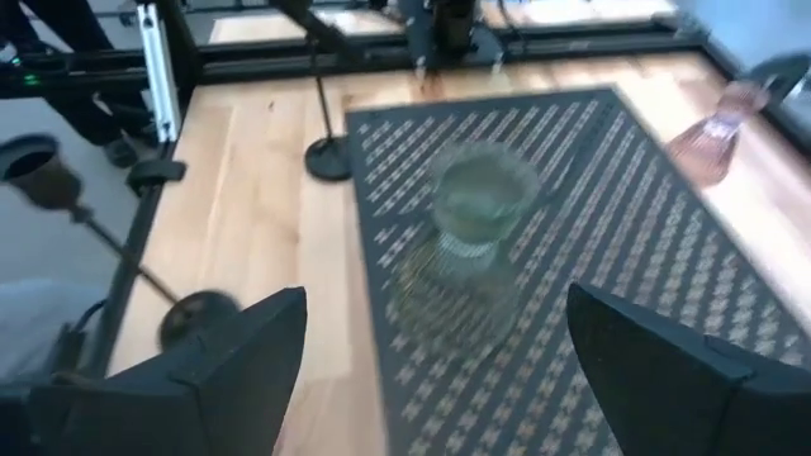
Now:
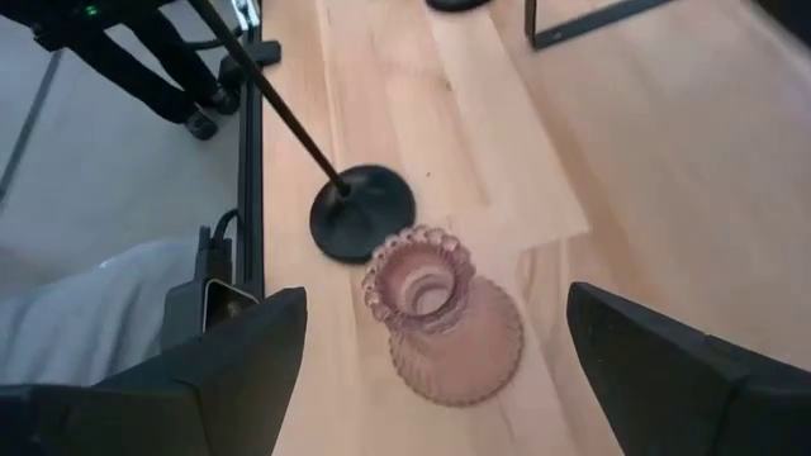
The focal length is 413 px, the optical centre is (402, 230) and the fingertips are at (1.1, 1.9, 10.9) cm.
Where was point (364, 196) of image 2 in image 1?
[201, 321]
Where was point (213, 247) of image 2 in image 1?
[68, 341]
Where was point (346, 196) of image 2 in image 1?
[188, 319]
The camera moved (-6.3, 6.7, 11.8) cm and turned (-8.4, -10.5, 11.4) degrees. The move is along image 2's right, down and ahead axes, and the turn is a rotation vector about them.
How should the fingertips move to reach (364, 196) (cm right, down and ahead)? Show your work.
In image 1: (201, 321)
Lens distortion: small
Corrected for the turn = (201, 321) rotated by (8.4, 10.5, -11.4) degrees = (305, 283)
Parallax in y = 283 − 196 = 87 px
Pixels from centre = 283 − 230 = 53 px
Depth = (focal length × move down − pixels from centre × move ahead) / parallax = (413 × 6.7 − 53 × 11.8) / 87 = (2767.1 − 625.4) / 87 = 2141.7 / 87 = 24.6 cm
Right of the camera = (x − centre x) × depth / focal length = (364 − 402) × 24.6 / 413 = -2.3 cm
Down from the camera = (y − centre y) × depth / focal length = (196 − 230) × 24.6 / 413 = -2.0 cm
Offset = (right, down, depth) − fingertips = (-2.3, -2.0, 24.6) − (1.1, 1.9, 10.9) = (-3.4, -3.9, 13.7) cm
Between the fingers? no
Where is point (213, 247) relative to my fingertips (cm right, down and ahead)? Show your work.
In image 1: (68, 341)
Lens distortion: small
Corrected for the turn = (68, 341) rotated by (8.4, 10.5, -11.4) degrees = (204, 317)
Parallax in y = 317 − 247 = 70 px
Pixels from centre = 317 − 230 = 87 px
Depth = (focal length × move down − pixels from centre × move ahead) / parallax = (413 × 6.7 − 87 × 11.8) / 70 = (2767.1 − 1026.6) / 70 = 1740.5 / 70 = 24.9 cm
Right of the camera = (x − centre x) × depth / focal length = (213 − 402) × 24.9 / 413 = -11.4 cm
Down from the camera = (y − centre y) × depth / focal length = (247 − 230) × 24.9 / 413 = 1.0 cm
Offset = (right, down, depth) − fingertips = (-11.4, 1.0, 24.9) − (1.1, 1.9, 10.9) = (-12.5, -0.9, 14.0) cm
Between the fingers? no
